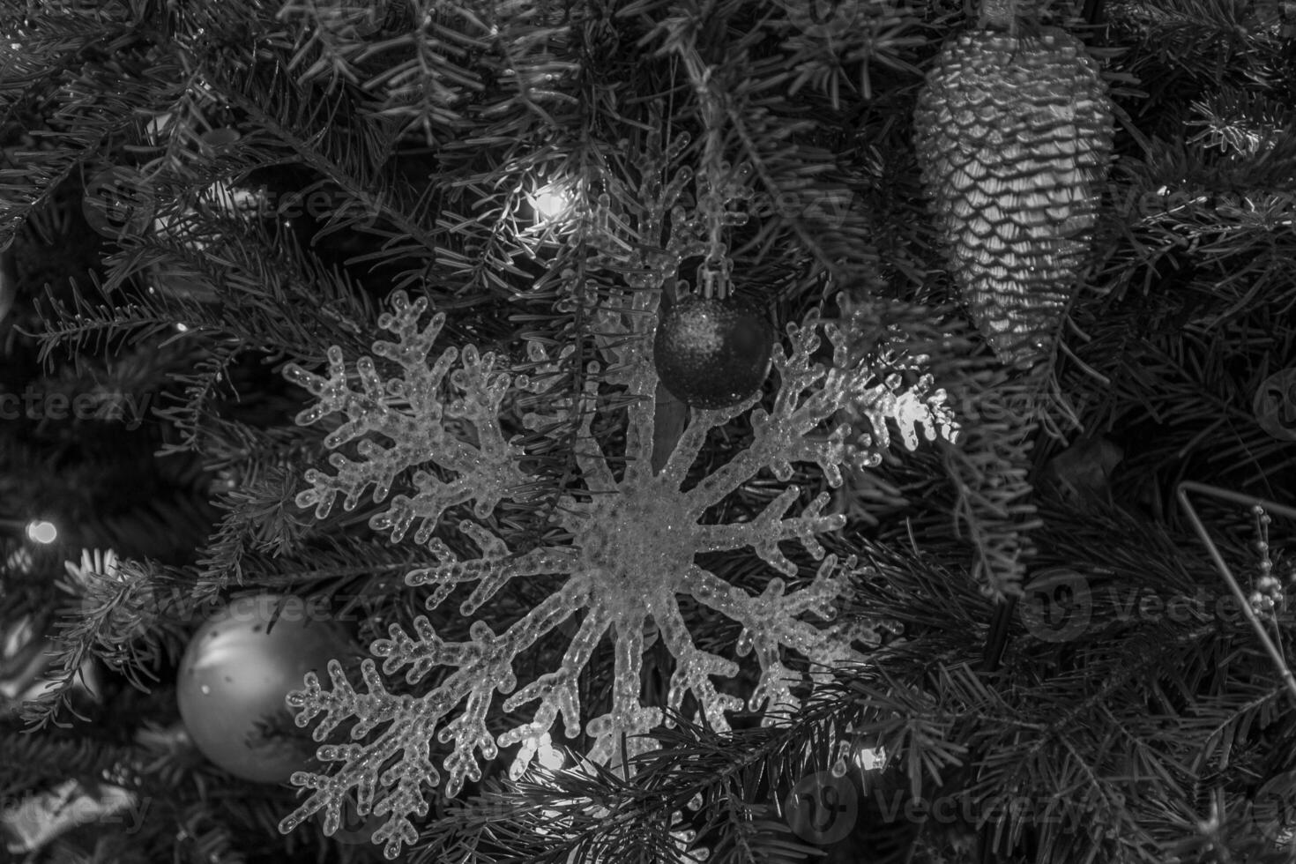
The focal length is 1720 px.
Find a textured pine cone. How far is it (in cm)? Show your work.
Position in the image: (1014, 175)
Edges: (1011, 35), (1016, 361)
Apparent span = √((1016 − 1011)² + (361 − 35)²) = 326 px
Actual span ≈ 10.1 cm
Depth = focal length × actual span / apparent span = 1720 × 10.1 / 326 = 53.3 cm
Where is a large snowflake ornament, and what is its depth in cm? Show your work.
Position in the image: (592, 556)
Edges: (292, 696), (940, 395)
Apparent span = √((940 − 292)² + (696 − 395)²) = 714 px
Actual span ≈ 26.1 cm
Depth = focal length × actual span / apparent span = 1720 × 26.1 / 714 = 62.9 cm
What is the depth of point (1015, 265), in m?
0.537
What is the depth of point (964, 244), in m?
0.541
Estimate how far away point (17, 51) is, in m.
0.610
